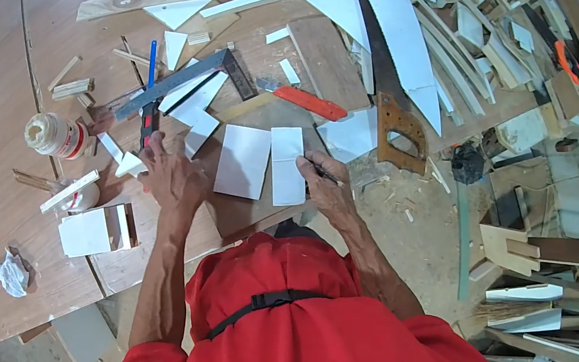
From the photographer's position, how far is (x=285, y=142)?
0.469 metres

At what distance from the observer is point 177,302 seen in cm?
36.0

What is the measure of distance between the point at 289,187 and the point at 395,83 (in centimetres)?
31.8

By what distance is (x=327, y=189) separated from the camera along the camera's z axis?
43.0 centimetres

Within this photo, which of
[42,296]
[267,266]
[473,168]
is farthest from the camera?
[473,168]

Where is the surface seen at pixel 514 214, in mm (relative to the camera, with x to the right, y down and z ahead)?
(1388, 124, 1449)

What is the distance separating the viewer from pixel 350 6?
1.843 ft

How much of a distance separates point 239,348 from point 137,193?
394 mm

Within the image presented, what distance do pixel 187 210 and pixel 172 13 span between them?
0.450 m

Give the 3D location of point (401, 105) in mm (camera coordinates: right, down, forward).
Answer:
(227, -157, 566)

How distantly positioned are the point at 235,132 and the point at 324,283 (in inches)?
11.86

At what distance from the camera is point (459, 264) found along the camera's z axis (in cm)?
141.6

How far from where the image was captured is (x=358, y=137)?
1.863ft

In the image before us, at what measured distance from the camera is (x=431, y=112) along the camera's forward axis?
577mm

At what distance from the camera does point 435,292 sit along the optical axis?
143.3cm

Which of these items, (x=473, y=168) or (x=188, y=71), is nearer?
(x=188, y=71)

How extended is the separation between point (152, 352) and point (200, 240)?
0.833 ft

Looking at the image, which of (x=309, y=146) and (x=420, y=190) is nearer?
(x=309, y=146)

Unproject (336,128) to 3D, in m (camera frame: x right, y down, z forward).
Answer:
(0.089, -0.100, 0.559)

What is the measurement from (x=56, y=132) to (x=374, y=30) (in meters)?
0.638

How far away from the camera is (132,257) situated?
516 millimetres

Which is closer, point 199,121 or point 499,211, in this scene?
point 199,121

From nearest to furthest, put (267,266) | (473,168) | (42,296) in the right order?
(267,266) < (42,296) < (473,168)
